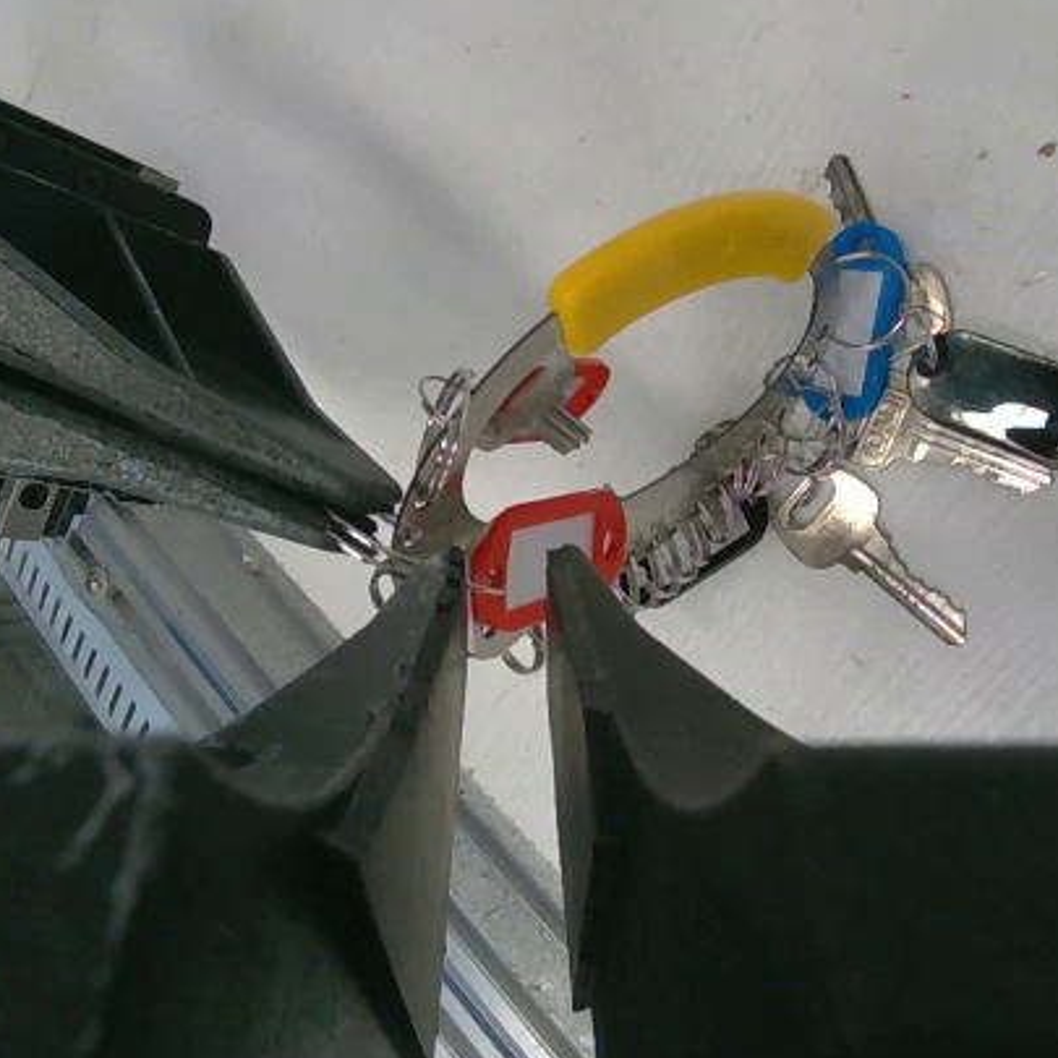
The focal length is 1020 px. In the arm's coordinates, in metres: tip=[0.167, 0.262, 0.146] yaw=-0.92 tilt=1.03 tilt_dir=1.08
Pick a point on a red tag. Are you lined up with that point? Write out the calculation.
Red tag: at (508, 562)
Going straight down, the gripper lands at: (804, 524)
Offset right in the picture ≈ -0.008 m
Offset up in the picture ≈ -0.001 m
Picture right, in the arm's axes = (cos(yaw), sin(yaw)) = (cos(-0.92), sin(-0.92)) = (0.606, -0.796)
Picture up, in the arm's axes = (-sin(yaw), cos(yaw)) = (0.796, 0.606)
Move = offset right × picture right + offset up × picture up = -0.008 × (0.606, -0.796) + (-0.001) × (0.796, 0.606) = (-0.006, 0.006) m
Target = tip + move = (0.167, 0.262) + (-0.006, 0.006) = (0.161, 0.268) m
Length of the move = √((-0.006)² + 0.006²) = 0.008 m
Lined up (within 0.02 m)? 0.008 < 0.02, so yes
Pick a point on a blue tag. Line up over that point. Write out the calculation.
Blue tag: at (868, 288)
Going straight down, the gripper lands at: (804, 524)
Offset right in the picture ≈ 0.023 m
Offset up in the picture ≈ 0.054 m
Picture right, in the arm's axes = (cos(yaw), sin(yaw)) = (cos(-0.92), sin(-0.92)) = (0.606, -0.796)
Picture up, in the arm's axes = (-sin(yaw), cos(yaw)) = (0.796, 0.606)
Move = offset right × picture right + offset up × picture up = 0.023 × (0.606, -0.796) + 0.054 × (0.796, 0.606) = (0.057, 0.014) m
Target = tip + move = (0.167, 0.262) + (0.057, 0.014) = (0.224, 0.276) m
Length of the move = √(0.057² + 0.014²) = 0.059 m
Lined up to begin with (within 0.02 m)? 0.059 ≥ 0.02, so no
